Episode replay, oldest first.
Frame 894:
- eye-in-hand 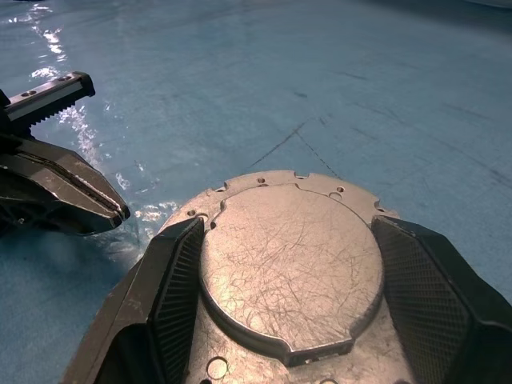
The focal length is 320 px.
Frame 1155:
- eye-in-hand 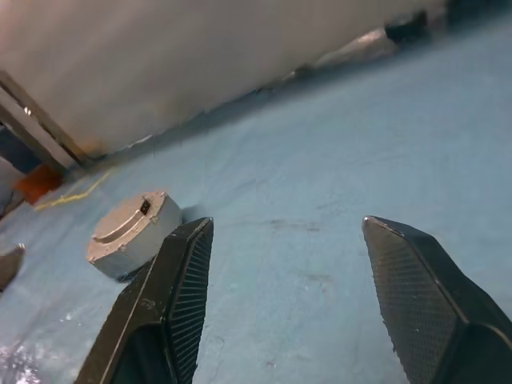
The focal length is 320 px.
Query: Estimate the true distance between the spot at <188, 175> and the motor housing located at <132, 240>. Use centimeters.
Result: 17
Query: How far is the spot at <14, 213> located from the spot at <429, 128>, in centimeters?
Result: 123
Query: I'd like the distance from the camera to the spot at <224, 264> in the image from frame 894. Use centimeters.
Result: 9
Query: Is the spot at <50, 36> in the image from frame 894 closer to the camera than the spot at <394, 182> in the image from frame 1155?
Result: No.
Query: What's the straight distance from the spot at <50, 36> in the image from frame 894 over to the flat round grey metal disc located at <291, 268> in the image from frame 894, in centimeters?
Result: 52
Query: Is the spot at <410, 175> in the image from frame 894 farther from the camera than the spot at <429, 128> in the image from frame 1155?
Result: No.
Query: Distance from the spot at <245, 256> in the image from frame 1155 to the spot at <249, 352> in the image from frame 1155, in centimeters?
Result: 7
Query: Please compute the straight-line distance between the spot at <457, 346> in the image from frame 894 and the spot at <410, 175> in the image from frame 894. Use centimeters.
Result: 15
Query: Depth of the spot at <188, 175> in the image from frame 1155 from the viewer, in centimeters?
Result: 43
